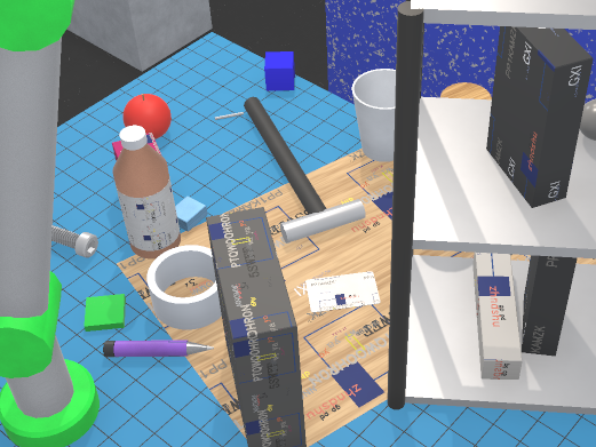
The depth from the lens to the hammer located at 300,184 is 52.8 inches.
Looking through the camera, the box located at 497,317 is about 44.6 inches away.
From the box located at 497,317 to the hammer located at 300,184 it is 13.6 inches.
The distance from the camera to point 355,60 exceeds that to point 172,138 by 17.4 inches.
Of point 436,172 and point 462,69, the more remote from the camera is point 462,69.
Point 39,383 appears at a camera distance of 41.2 inches.
